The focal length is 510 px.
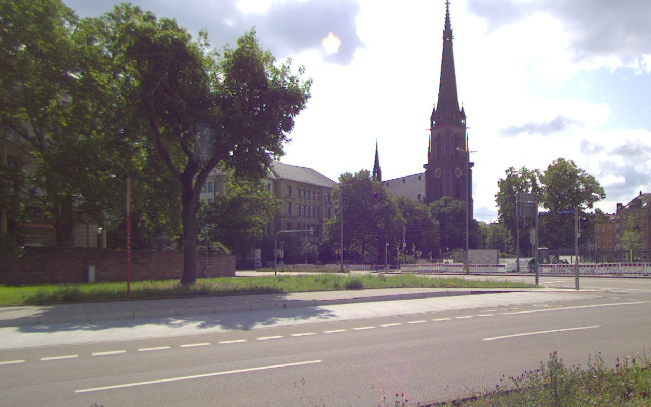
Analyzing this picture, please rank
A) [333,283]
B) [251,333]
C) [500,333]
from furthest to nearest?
[333,283] > [251,333] > [500,333]

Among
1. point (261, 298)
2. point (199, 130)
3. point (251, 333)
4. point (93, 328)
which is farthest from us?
point (199, 130)

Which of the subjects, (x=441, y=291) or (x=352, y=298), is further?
(x=441, y=291)

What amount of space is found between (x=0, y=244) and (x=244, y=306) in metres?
21.7

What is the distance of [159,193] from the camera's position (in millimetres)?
40505

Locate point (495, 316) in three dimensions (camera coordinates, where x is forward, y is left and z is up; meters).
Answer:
(10.70, -3.72, -2.36)

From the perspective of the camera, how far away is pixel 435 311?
1247 cm

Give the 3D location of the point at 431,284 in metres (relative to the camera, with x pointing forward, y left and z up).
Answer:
(18.75, -4.01, -2.93)

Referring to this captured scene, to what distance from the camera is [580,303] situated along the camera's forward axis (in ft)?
42.6

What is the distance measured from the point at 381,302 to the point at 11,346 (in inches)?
350

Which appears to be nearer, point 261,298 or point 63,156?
point 261,298

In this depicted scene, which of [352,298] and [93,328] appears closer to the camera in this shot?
[93,328]

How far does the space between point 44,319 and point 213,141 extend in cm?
1070

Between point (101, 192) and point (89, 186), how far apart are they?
1.29 meters

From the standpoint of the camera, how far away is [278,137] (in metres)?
20.9

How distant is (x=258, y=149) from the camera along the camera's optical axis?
70.8 ft

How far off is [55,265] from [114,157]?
8.01 metres

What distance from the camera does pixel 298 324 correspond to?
36.9 ft

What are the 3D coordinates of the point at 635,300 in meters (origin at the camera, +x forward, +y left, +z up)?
(13.77, -9.01, -2.67)

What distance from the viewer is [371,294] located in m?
16.4

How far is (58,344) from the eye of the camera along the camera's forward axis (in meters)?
9.54

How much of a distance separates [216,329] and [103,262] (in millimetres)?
30074

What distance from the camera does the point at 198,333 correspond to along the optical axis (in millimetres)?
10749
